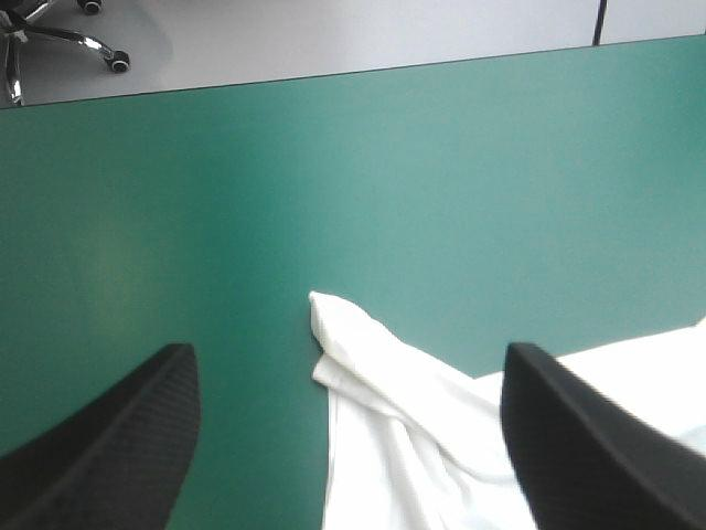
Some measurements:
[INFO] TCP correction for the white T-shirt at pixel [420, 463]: Right: 1.9 inches; down: 7.7 inches
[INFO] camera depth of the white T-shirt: 14.3 inches
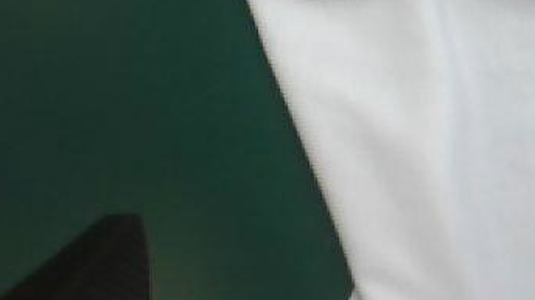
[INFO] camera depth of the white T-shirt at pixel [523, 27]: 12.5 inches
